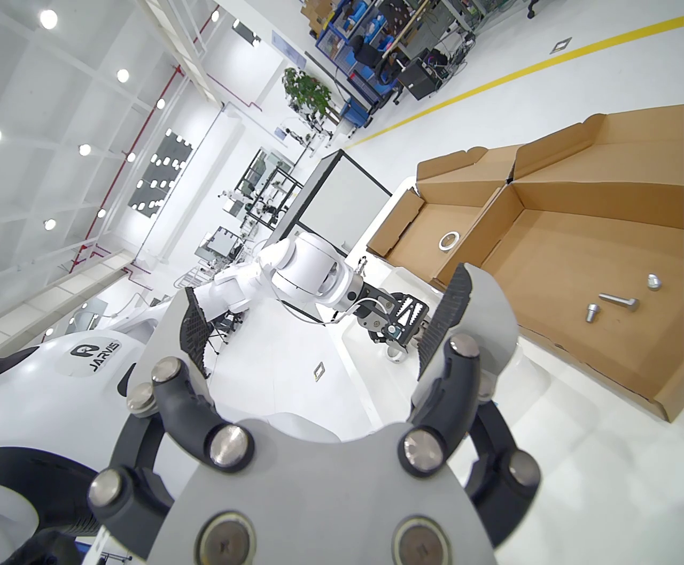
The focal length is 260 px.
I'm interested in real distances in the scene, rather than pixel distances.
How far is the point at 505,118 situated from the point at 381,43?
335.9 cm

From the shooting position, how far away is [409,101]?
4.006 m

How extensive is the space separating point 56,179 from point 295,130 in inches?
162.80

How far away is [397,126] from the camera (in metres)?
3.875

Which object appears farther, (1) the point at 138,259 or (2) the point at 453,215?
(1) the point at 138,259

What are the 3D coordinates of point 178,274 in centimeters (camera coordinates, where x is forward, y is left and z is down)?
(598.8, 353.5, -3.9)

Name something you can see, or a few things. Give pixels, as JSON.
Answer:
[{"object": "white ring", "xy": [450, 241]}, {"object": "bolt", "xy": [632, 305]}]

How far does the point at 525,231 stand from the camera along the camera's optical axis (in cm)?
43.3

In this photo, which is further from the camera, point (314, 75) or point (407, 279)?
point (314, 75)

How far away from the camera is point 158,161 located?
17.115 ft

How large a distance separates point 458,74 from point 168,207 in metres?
5.800

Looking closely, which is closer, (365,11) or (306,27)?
(365,11)

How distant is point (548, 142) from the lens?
0.426m

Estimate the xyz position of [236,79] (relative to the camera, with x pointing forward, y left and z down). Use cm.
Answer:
(500.0, 186.3, -398.2)

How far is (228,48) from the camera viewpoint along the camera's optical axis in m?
4.761

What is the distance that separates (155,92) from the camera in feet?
15.125

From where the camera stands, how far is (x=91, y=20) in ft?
8.740

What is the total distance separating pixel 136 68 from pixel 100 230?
3.271 m
